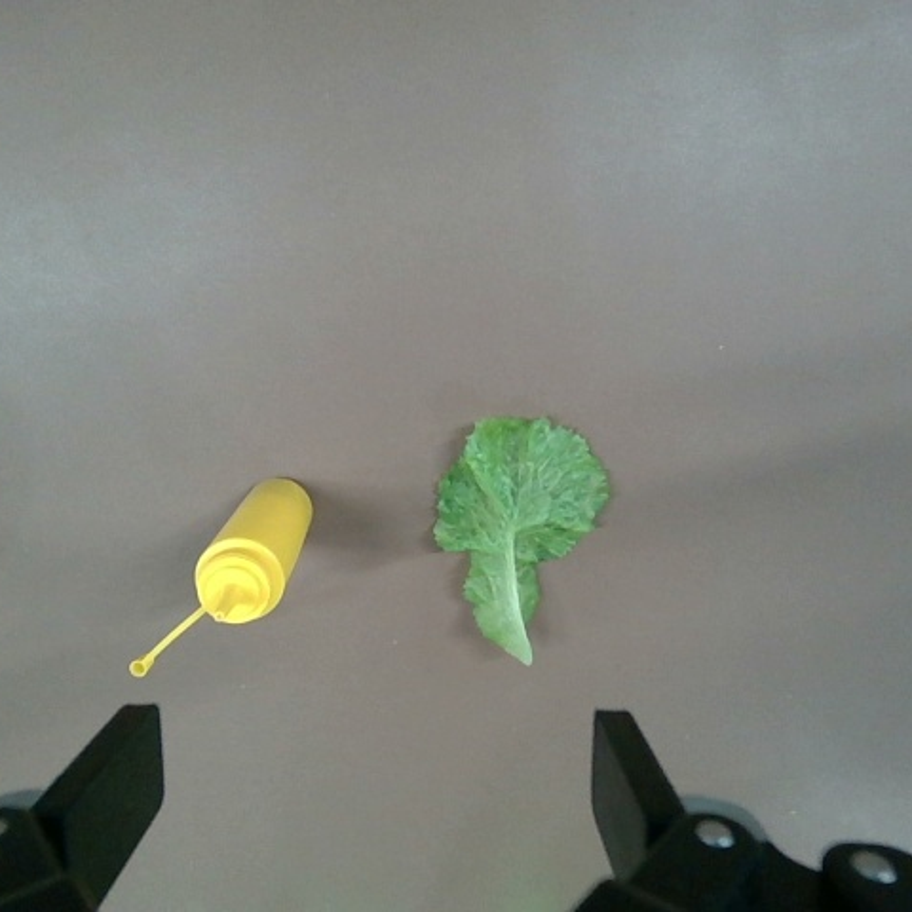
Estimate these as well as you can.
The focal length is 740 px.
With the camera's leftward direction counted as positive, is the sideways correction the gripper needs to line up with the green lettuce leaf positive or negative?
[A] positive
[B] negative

[B]

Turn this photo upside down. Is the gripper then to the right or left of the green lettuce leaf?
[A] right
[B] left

[A]

